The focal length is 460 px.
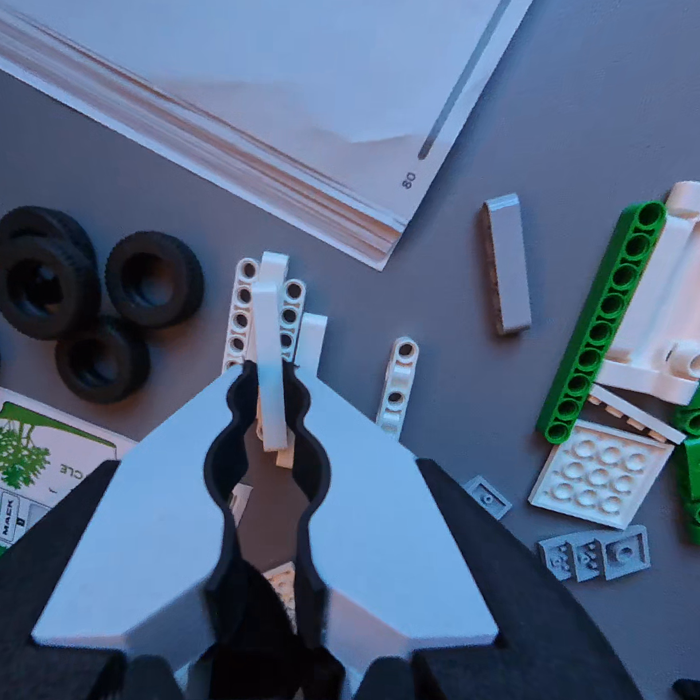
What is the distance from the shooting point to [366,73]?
14.2 cm

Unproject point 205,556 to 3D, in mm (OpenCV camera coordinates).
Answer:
(-24, 34, 68)

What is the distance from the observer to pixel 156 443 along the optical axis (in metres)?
0.093

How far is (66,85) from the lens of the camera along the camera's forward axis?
14.2cm

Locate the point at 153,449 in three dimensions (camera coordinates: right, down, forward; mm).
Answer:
(-43, 22, 91)

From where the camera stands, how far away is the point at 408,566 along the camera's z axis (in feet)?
0.236

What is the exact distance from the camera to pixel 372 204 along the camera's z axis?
0.146 m

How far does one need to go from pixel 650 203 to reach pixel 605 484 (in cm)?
8.6

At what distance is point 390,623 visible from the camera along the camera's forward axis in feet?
0.204

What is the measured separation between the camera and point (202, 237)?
0.152m

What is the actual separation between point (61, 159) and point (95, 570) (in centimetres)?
13.8

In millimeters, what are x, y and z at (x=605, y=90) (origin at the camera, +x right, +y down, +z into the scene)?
(64, -66, 148)

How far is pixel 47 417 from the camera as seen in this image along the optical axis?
0.161 m

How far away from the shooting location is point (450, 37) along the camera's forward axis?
141mm
